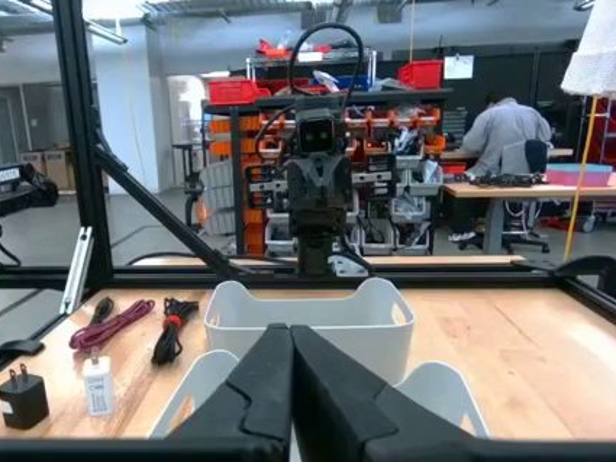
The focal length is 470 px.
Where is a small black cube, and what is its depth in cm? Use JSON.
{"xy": [22, 391], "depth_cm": 41.7}
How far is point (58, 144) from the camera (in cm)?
492.9
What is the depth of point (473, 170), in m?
2.31
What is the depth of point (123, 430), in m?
0.41
